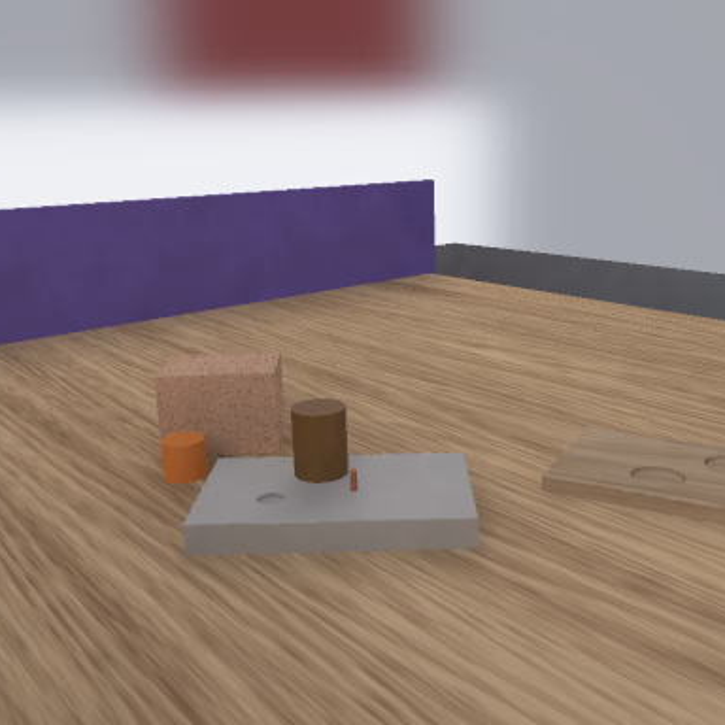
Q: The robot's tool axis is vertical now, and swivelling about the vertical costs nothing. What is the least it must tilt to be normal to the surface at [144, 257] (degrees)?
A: about 90°
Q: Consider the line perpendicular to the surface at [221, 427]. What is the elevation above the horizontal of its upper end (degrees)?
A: about 0°
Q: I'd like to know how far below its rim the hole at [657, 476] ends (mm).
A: about 3 millimetres
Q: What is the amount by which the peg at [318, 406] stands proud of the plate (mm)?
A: about 45 millimetres
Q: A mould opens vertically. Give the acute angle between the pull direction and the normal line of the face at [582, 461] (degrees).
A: about 0°
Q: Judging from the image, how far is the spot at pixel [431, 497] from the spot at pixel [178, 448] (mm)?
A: about 188 millimetres
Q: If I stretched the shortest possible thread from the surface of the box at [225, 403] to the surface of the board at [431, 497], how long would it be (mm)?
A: about 53 millimetres
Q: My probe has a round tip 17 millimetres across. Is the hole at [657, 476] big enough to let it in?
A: yes
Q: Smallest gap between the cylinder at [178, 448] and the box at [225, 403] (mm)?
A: about 18 millimetres
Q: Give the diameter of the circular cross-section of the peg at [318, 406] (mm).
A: about 36 millimetres
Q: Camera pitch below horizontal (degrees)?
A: about 15°
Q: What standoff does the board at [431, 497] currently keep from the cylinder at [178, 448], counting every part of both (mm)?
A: about 18 millimetres
